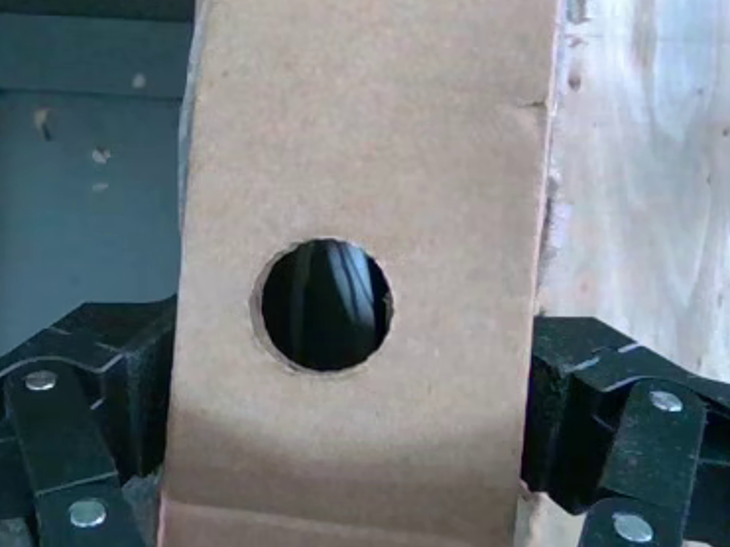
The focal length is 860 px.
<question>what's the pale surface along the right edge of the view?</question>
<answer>It looks like a light, unpainted wood surface with visible grain.</answer>
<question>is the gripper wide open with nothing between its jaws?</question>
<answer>No, there's a brown piece with a round hole in it between the jaws.</answer>
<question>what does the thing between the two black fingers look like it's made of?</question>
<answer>It looks like brown cardboard.</answer>
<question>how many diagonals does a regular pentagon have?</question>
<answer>A regular pentagon has five diagonals.</answer>
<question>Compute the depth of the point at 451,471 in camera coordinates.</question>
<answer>12.2 centimetres.</answer>
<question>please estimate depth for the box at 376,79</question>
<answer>12.1 centimetres.</answer>
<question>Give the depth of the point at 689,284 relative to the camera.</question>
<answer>46.3 centimetres.</answer>
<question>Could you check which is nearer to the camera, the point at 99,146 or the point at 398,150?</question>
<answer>The point at 398,150.</answer>
